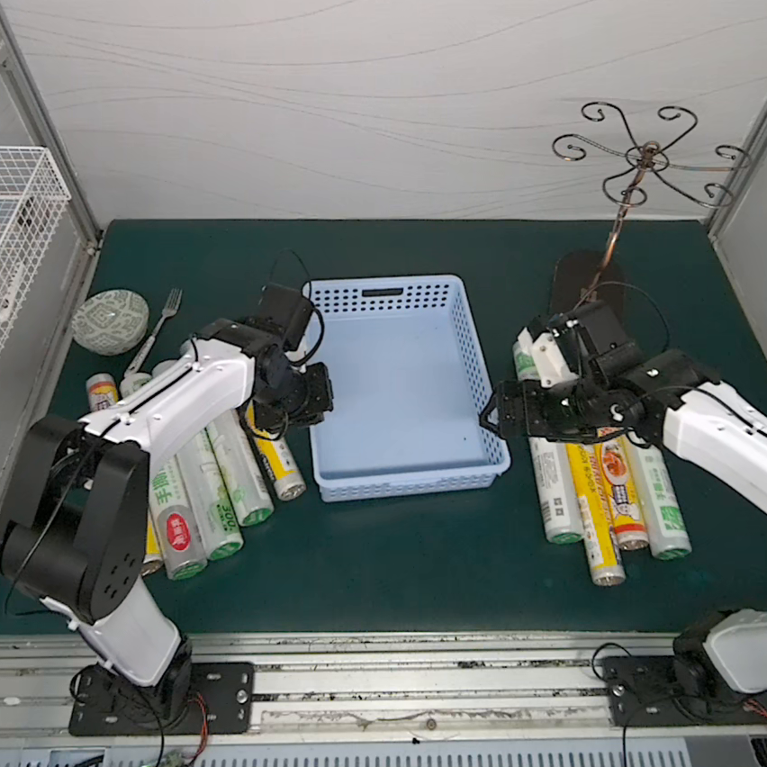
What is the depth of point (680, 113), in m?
0.93
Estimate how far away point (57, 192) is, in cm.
80.6
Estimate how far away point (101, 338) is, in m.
1.06
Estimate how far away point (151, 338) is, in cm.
106.2
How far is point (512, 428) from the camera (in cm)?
75.1
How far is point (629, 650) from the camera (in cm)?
74.5
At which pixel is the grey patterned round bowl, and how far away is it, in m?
(105, 322), 1.064 m
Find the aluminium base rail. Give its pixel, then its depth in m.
(308, 689), 0.759 m
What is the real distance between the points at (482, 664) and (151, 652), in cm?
39.0
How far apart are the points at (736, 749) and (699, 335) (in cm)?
58.0
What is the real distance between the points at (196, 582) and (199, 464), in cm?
14.6
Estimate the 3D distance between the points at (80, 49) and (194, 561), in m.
0.74
